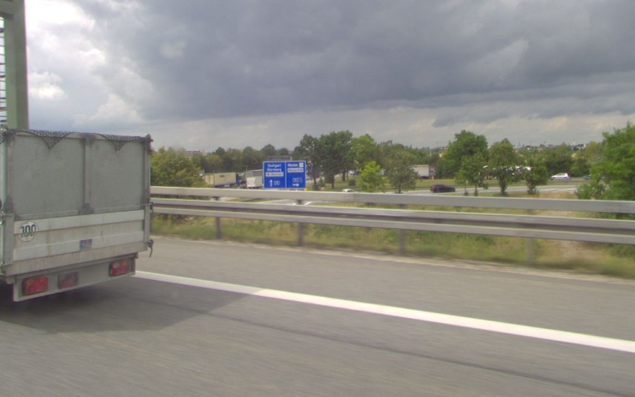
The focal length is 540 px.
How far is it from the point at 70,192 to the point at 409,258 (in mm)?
5762

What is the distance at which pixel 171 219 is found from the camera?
5.78 metres

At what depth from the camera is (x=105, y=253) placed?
498 cm

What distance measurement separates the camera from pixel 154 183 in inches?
219

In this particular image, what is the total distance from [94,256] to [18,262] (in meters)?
0.61

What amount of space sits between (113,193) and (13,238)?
91 centimetres

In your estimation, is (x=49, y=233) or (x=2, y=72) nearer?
(x=49, y=233)

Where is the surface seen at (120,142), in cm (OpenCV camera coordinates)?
(-190, -52, 508)

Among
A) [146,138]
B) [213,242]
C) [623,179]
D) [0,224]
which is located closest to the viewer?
[0,224]

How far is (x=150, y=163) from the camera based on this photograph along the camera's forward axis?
18.0 feet

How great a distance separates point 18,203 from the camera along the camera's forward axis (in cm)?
458

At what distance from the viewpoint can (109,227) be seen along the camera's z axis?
5021 millimetres

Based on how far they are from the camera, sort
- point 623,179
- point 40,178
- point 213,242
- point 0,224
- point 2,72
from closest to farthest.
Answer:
point 40,178, point 0,224, point 213,242, point 2,72, point 623,179

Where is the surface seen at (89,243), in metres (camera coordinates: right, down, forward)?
(-2.08, 0.40, 4.86)

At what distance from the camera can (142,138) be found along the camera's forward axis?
533 cm

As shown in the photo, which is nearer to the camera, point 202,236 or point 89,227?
point 89,227

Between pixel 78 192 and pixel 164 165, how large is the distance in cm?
113

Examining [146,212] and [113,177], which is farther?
[146,212]

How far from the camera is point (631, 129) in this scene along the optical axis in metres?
49.6

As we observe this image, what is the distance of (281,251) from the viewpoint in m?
9.13

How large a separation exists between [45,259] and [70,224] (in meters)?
0.34

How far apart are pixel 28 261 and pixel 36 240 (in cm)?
22

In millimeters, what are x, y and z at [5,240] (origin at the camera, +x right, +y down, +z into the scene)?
(-2775, 355, 4706)
